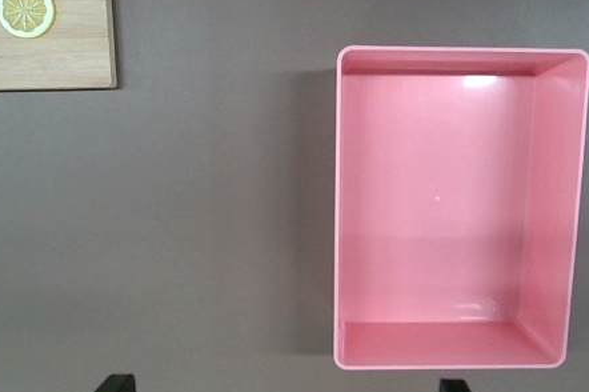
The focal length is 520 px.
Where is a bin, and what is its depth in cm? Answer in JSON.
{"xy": [463, 206], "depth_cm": 60.2}
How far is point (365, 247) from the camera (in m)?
0.608
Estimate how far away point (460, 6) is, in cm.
56.7
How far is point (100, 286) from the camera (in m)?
0.609
